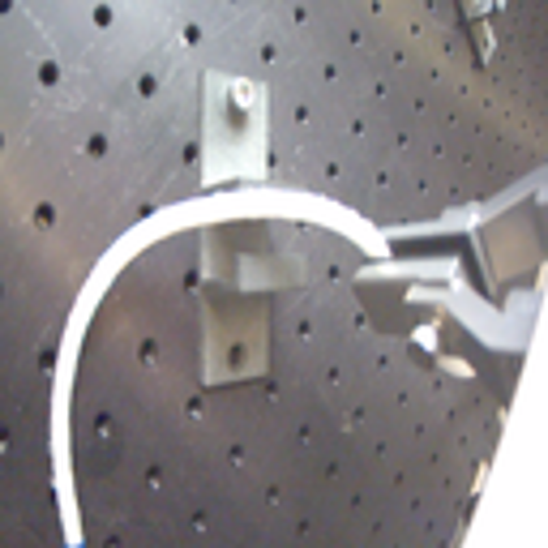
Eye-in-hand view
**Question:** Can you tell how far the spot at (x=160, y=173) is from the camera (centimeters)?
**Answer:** The spot at (x=160, y=173) sits about 15.7cm away.

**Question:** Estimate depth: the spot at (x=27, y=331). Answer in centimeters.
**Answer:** Estimated at 12.9cm.

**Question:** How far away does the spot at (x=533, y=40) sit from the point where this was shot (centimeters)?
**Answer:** It's 36.9cm away.

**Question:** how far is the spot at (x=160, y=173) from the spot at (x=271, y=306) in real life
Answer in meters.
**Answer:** I get 0.062m.

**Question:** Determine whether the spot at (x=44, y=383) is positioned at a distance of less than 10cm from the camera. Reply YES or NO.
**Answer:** NO

